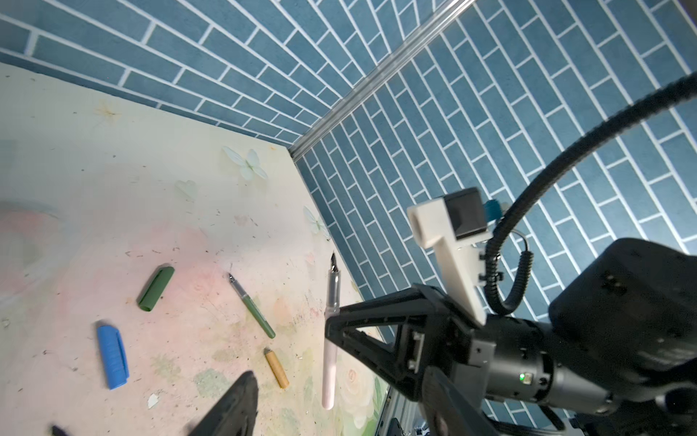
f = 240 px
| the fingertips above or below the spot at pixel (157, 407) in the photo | above |
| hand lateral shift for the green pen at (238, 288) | left 0.160 meters |
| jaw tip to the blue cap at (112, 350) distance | 0.277 meters |
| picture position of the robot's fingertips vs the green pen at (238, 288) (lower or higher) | lower |
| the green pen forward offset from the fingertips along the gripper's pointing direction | 0.263 meters |
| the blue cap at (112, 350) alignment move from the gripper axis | left 0.225 meters, down 0.114 meters |
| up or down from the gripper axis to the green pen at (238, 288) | down |
